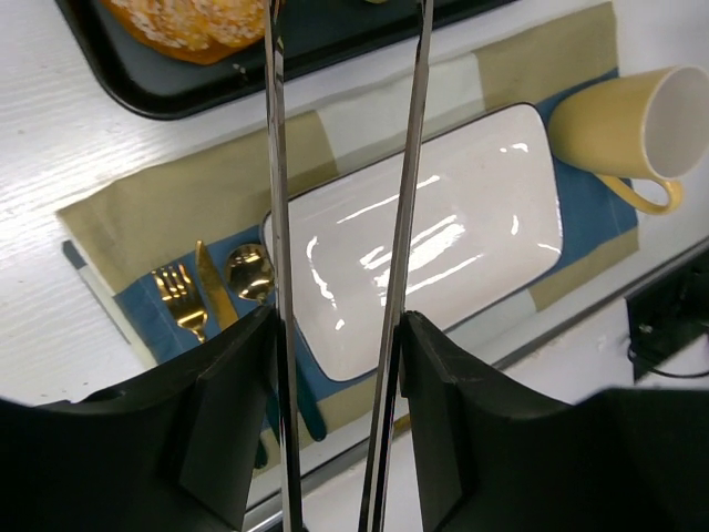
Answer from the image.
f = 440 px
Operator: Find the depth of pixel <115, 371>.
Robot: 30.7 centimetres.
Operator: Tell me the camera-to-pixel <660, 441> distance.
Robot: 3.2 centimetres.
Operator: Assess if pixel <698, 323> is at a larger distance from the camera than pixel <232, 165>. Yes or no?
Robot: Yes.
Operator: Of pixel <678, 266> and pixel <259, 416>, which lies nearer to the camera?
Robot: Pixel <259, 416>.
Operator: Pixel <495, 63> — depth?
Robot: 34.6 centimetres.
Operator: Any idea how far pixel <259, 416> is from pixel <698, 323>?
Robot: 56.4 centimetres.
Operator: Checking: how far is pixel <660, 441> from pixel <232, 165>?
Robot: 29.5 centimetres.
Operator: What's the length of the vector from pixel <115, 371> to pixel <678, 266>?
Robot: 57.7 centimetres.
